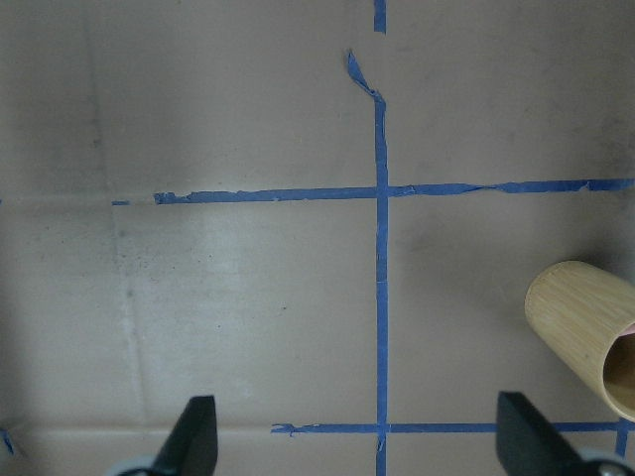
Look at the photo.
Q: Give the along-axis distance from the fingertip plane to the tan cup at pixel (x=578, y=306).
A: 0.183 metres
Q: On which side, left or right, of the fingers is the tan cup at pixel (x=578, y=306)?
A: right
